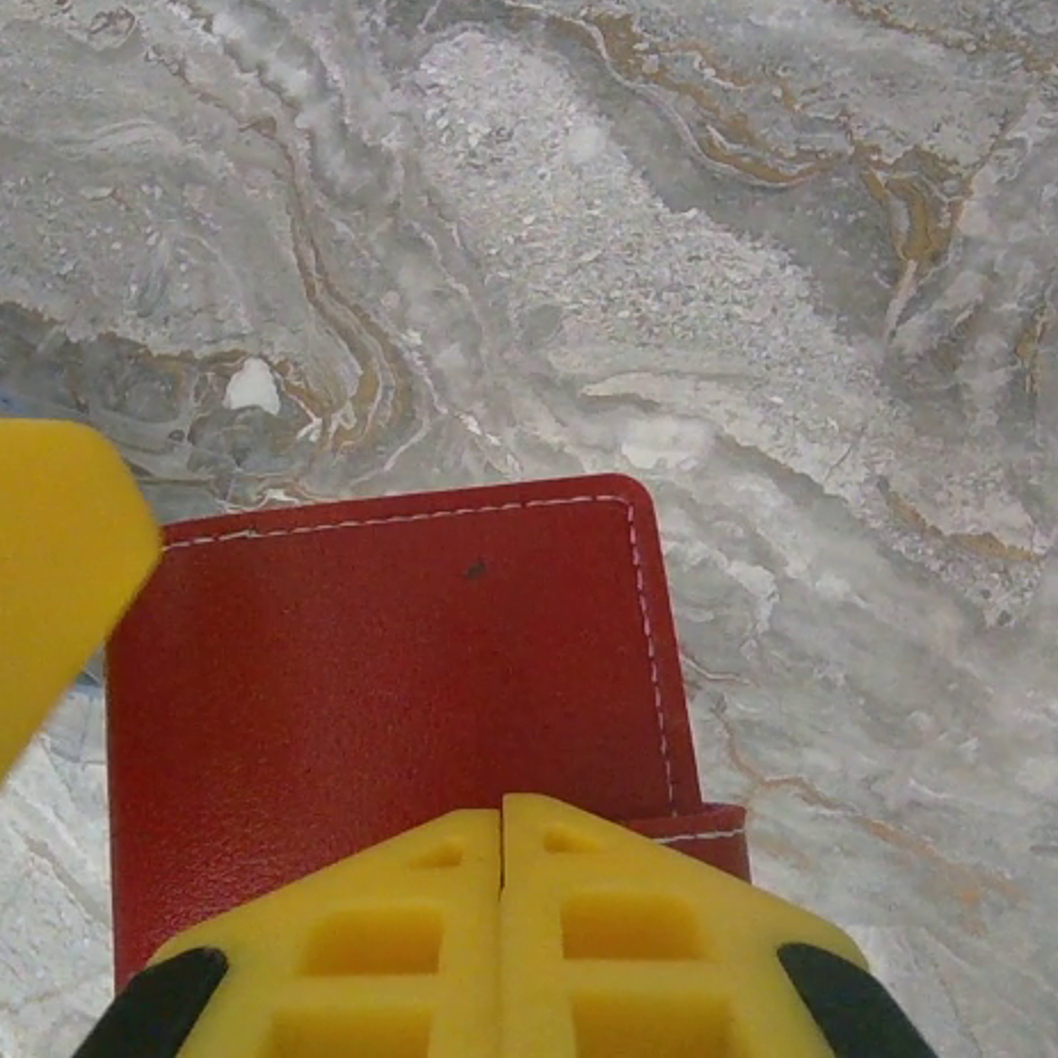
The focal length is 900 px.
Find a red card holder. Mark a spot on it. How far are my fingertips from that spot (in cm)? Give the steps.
Where the fingertips would meet: at (499, 848), depth: about 9.3 cm
Red card holder: at (337, 675), depth: about 10.7 cm
Ahead = object depth - fingertip depth = 10.7 - 9.3 = 1.4 cm
Right of the fingertips: about -1.9 cm
Down from the fingertips: about -1.6 cm
Distance = sqrt(ahead^2 + right^2 + down^2) = sqrt(1.4^2 + (-1.9)^2 + (-1.6)^2) = 2.9 cm
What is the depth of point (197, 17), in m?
0.316
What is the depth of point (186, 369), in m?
0.297
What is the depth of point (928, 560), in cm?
21.6
